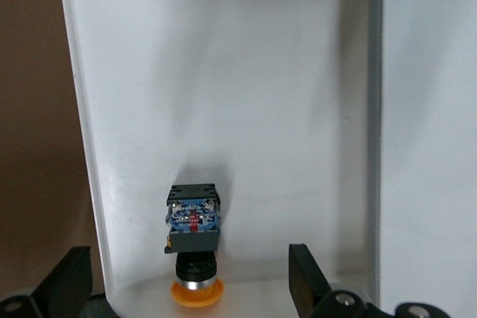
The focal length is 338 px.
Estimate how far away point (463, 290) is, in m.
0.22
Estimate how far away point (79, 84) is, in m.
0.23
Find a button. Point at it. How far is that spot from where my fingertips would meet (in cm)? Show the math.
Where the fingertips would meet: at (189, 251), depth ≈ 16.4 cm
Button: at (192, 236), depth ≈ 21.9 cm
Ahead = object depth - fingertip depth = 21.9 - 16.4 = 5.5 cm
Right of the fingertips ≈ -0.2 cm
Down from the fingertips ≈ 1.1 cm
Distance = sqrt(ahead^2 + right^2 + down^2) = sqrt(5.5^2 + (-0.2)^2 + 1.1^2) = 5.6 cm
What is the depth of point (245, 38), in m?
0.23
